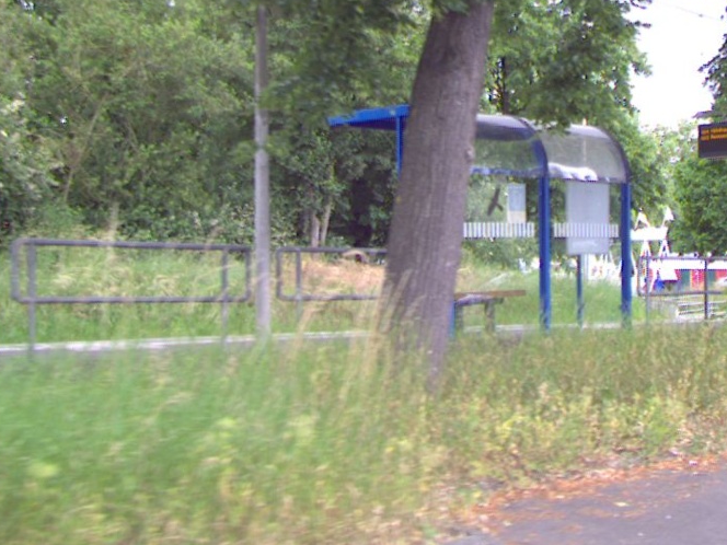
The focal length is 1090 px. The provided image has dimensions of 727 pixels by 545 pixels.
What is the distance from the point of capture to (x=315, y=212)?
25877mm

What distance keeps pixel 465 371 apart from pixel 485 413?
0.46 metres

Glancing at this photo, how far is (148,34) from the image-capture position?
22.4 meters

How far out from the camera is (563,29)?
891 centimetres

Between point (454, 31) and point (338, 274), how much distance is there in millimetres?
4039

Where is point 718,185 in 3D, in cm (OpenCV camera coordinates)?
(1496, -352, 4556)

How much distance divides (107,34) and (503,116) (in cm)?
1224

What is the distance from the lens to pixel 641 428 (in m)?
7.92

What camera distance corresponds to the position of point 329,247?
32.6ft

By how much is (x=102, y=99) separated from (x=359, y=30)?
687 inches

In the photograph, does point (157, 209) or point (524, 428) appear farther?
point (157, 209)

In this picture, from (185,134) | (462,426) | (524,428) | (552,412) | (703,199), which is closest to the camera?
(462,426)

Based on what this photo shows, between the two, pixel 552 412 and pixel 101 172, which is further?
pixel 101 172

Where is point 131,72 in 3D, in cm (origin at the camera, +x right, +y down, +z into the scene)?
(-502, -418, 2361)

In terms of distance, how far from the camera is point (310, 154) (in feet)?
83.2

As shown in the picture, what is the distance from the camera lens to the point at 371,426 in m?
6.60

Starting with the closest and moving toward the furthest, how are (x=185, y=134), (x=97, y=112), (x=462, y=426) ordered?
(x=462, y=426) → (x=97, y=112) → (x=185, y=134)

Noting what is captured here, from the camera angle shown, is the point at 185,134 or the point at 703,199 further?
the point at 703,199

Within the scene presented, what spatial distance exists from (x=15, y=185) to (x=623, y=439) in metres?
15.5

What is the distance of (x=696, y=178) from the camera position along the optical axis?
46203mm

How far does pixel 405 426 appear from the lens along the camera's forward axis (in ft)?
23.1

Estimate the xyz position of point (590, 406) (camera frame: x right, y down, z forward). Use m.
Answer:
(1.65, 0.93, 7.85)

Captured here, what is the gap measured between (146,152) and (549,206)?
12.9m
